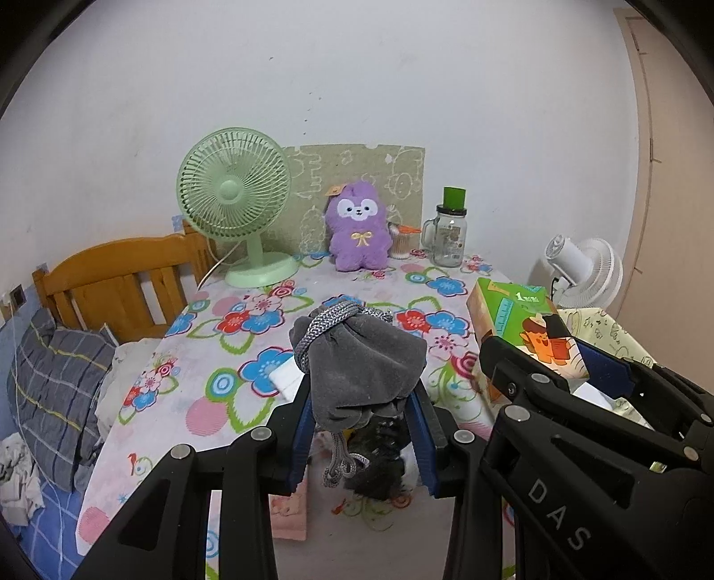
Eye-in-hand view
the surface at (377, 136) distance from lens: 580 mm
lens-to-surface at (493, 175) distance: 653 mm
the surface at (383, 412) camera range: 104 mm
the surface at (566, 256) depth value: 625 mm
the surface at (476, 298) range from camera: 149 mm
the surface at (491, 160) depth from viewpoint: 629 mm
